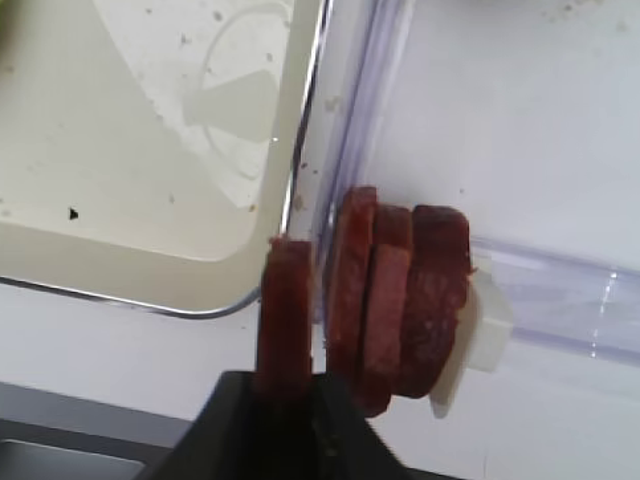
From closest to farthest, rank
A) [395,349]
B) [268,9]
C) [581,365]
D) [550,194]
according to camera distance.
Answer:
1. [395,349]
2. [268,9]
3. [550,194]
4. [581,365]

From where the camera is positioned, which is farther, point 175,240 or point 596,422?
point 596,422

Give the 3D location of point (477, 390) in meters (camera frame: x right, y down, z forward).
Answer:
(0.060, 0.058, 0.253)

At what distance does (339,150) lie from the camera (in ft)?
0.716

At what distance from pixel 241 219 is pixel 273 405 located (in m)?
0.127

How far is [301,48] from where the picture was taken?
0.204 m

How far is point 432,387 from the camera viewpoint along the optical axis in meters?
0.190

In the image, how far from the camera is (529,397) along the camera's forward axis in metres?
0.254

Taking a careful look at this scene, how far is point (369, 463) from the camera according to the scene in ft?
0.283

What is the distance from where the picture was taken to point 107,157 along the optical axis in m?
0.218

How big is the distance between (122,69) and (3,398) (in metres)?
0.391

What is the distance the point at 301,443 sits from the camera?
4.21 inches

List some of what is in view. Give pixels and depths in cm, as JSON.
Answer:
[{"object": "cream tray", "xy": [121, 232], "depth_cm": 22.8}]

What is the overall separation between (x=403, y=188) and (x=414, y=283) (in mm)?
57

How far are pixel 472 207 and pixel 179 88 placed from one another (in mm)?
106

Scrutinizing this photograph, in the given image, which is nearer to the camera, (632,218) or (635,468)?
(632,218)

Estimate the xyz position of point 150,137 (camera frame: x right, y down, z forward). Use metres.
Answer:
(-0.057, -0.035, 0.215)

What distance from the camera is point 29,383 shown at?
25.5cm
